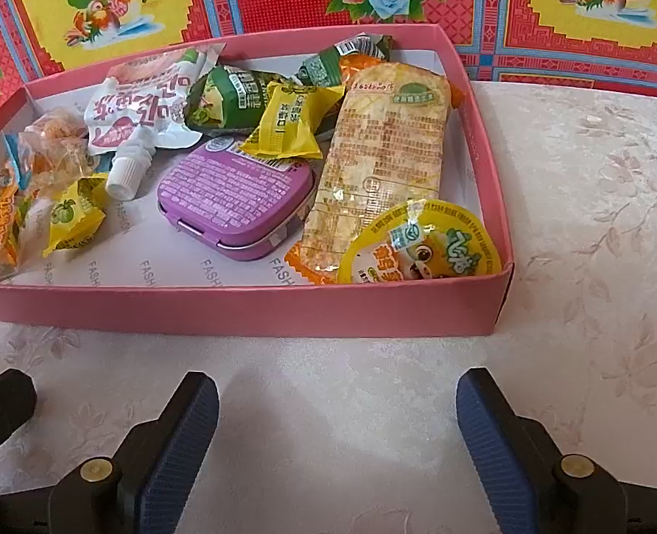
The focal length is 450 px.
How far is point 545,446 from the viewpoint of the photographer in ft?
0.260

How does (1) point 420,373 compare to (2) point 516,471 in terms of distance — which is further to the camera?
(1) point 420,373

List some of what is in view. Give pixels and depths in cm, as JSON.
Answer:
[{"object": "white pouch", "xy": [143, 106], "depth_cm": 19.4}, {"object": "long cracker pack", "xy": [383, 157], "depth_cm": 14.7}, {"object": "jelly cup", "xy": [423, 253], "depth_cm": 11.5}, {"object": "shallow pink box", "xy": [206, 310], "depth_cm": 12.6}, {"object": "purple tin", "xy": [236, 198], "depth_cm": 15.7}]

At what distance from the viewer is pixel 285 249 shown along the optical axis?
0.534 feet

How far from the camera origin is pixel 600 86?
230 mm

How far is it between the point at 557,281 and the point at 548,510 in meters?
0.097

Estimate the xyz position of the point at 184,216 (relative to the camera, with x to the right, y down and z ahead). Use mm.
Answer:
(-53, -19, 161)

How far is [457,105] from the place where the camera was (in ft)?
0.573

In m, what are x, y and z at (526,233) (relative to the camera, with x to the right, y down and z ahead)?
(0.074, -0.012, 0.158)

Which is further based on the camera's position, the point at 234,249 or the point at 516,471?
the point at 234,249

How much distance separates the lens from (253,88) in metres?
0.173

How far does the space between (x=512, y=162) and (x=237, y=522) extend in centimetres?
17.4

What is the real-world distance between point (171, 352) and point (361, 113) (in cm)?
10.5

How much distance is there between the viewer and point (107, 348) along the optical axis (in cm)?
14.5

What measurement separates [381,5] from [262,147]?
12.0cm

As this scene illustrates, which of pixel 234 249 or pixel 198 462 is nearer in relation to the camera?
pixel 198 462

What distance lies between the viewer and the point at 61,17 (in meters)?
0.212

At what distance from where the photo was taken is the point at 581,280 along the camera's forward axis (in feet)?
0.464
